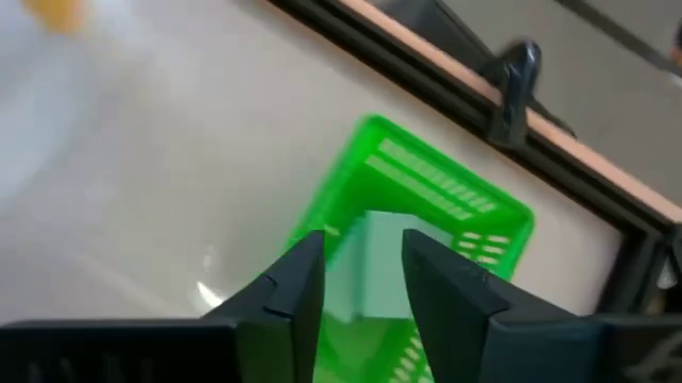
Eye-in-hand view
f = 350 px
Q: Measure how far the surface at (679, 175) and the surface at (238, 172) are from each other. Give it in m. Answer in JSON.
A: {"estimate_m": 1.482}
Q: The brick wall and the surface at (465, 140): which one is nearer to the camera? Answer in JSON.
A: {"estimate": null}
Q: How far is the surface at (52, 57) from where the picture was taken, in m? Answer in JSON.
A: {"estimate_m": 0.224}
Q: Where in the image do you see the teal-mint block, and how far from the camera (in m)? Answer in JSON.
A: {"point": [375, 265], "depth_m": 0.215}
